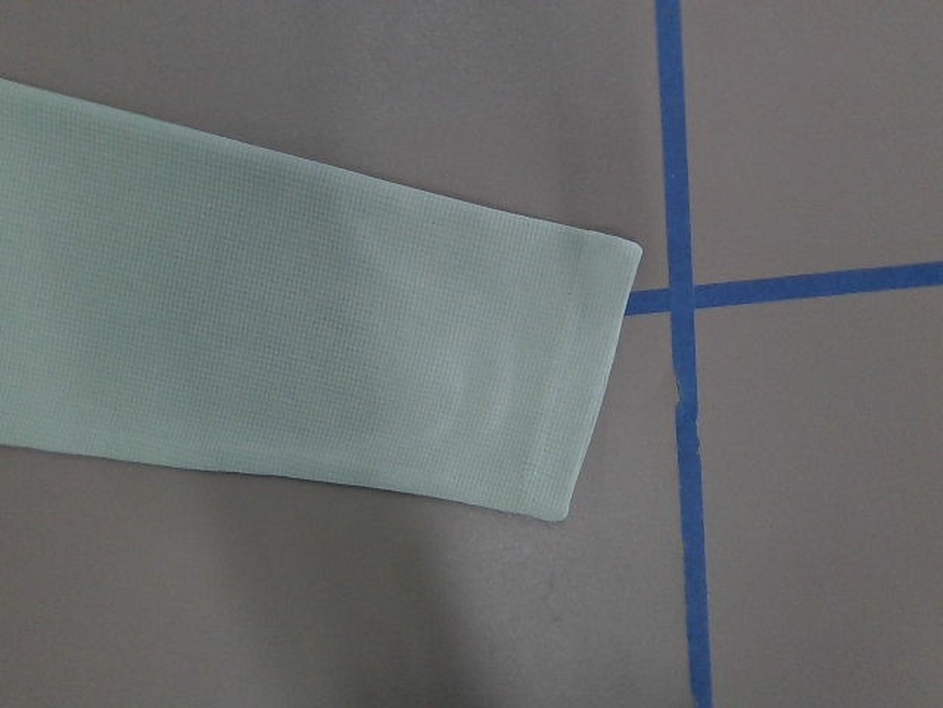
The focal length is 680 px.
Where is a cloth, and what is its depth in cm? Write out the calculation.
Position in the image: (227, 306)
Edge pixels: (242, 471), (321, 164)
Span in the image = √((321 − 242)² + (471 − 164)²) = 317 px
True span ≈ 13.5 cm
Distance from the camera = focal length × true span / span in the image = 680 × 13.5 / 317 = 29.0 cm
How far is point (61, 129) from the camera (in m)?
0.28
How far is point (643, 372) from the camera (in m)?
0.29
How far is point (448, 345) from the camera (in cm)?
29.0
